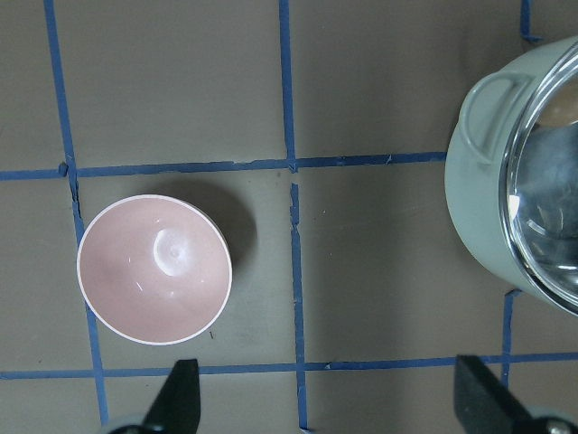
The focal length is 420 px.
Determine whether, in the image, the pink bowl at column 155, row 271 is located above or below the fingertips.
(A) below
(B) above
(B)
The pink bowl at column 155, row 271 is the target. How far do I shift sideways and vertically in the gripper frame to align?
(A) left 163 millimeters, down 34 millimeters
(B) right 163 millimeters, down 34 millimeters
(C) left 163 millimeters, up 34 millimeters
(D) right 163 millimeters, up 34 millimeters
(A)
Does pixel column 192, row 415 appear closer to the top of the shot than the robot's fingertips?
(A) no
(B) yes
(A)
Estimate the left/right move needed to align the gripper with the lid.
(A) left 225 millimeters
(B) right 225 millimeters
(B)
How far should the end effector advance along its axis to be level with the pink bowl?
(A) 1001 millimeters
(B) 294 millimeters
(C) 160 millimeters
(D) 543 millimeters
(B)
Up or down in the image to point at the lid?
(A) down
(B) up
(B)
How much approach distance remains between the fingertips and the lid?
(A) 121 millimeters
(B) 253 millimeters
(B)
